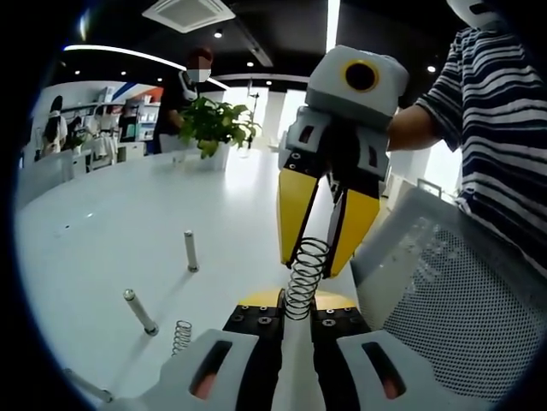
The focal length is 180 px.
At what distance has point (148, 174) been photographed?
0.566 meters

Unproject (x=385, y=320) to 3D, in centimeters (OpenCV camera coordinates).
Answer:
(12.1, 13.6, 16.9)

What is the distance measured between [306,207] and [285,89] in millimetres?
4470

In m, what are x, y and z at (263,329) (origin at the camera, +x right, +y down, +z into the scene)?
(-0.011, 0.052, 0.067)

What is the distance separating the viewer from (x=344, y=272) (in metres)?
0.261

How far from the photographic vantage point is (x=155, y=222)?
0.948 ft

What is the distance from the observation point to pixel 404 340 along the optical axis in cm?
12.7

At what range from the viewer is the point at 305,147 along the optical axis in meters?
0.113

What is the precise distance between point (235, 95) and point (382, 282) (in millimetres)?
4943

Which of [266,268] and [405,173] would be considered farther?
[405,173]

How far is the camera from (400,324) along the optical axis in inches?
5.83

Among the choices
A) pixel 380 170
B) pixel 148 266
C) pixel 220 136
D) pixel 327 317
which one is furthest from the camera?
pixel 220 136

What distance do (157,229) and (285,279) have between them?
245 millimetres

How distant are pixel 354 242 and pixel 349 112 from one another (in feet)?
0.372

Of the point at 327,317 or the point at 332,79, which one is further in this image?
the point at 332,79

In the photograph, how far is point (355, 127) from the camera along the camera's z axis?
13.4 cm

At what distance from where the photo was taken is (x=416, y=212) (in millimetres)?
219
